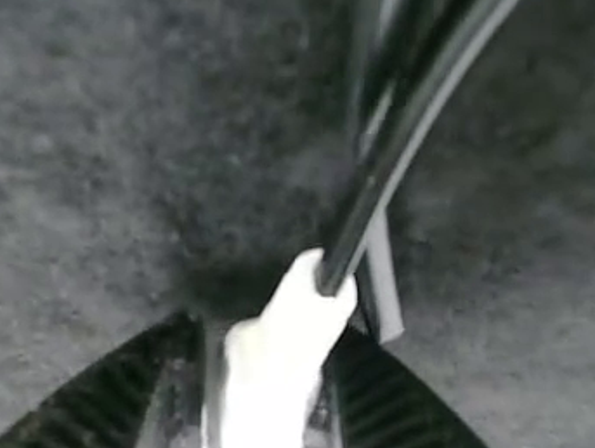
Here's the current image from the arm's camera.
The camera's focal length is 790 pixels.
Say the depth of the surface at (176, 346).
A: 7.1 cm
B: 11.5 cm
B
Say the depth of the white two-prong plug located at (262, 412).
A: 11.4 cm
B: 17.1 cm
A
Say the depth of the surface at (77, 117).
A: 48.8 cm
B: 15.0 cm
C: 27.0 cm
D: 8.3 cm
D
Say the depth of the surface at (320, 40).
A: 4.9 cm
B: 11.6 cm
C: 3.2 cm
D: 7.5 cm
D
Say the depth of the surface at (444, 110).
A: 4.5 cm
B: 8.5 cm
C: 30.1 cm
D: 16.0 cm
B
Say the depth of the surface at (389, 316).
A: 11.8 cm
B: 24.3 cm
A
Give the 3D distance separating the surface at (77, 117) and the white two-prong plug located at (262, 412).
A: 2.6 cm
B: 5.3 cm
B
